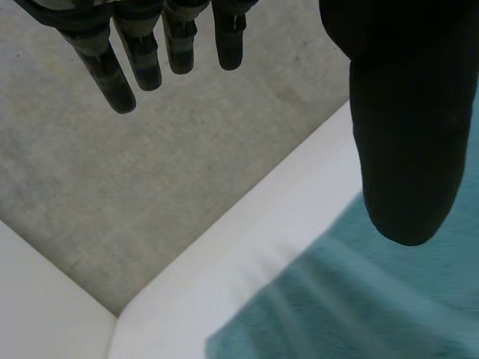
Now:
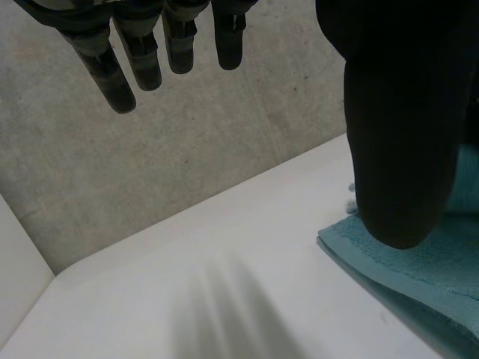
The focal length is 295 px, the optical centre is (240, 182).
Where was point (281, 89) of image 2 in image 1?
[283, 63]
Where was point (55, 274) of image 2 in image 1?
[116, 316]
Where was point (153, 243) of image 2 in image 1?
[204, 259]
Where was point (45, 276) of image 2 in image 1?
[108, 321]
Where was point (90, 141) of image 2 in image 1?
[109, 176]
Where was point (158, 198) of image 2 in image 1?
[192, 212]
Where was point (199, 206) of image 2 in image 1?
[236, 208]
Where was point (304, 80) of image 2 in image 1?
[303, 46]
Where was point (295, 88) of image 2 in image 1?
[297, 58]
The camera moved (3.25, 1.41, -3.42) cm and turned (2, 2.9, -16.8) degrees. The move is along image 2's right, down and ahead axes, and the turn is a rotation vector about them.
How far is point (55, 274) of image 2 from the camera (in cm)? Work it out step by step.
Same point in image 1: (116, 316)
Lens distortion: small
Corrected for the turn = (116, 316) rotated by (-2, -2.9, 16.8) degrees = (59, 286)
Parallax in y = 286 − 274 = 12 px
Pixels from centre = 286 − 182 = 104 px
Depth = (focal length × move down − pixels from centre × move ahead) ÷ parallax = (295 × 1.41 − 104 × (-3.42)) ÷ 12 = (415.95 − (-355.68)) ÷ 12 = 771.63 ÷ 12 = 64.3 cm
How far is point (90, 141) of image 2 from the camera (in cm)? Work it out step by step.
Same point in image 1: (109, 176)
Lens distortion: small
Corrected for the turn = (109, 176) rotated by (-2, -2.9, 16.8) degrees = (97, 146)
Parallax in x = 97 − 90 = 7 px, too small to triangulate
Depth ≈ 61.0 cm
